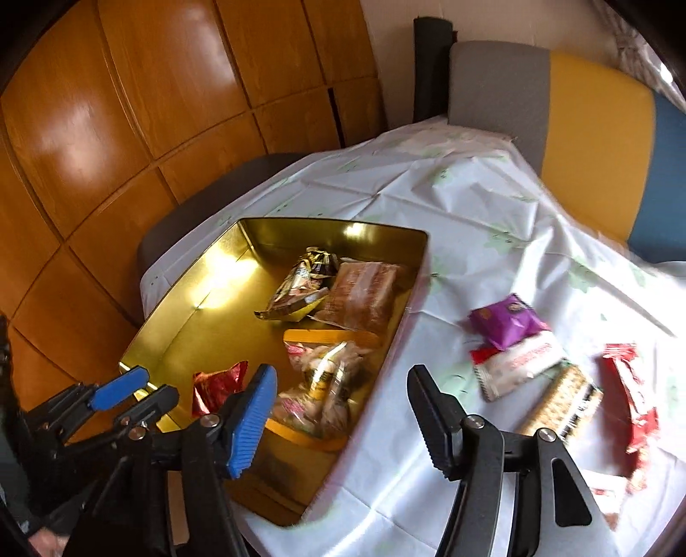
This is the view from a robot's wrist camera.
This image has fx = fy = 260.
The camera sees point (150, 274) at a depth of 16.8 in.
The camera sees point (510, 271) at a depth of 9.6 in.
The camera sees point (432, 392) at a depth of 3.5 in.
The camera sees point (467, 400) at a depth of 7.3 in.
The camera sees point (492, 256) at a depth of 10.5 in.
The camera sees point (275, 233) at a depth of 13.7 in.
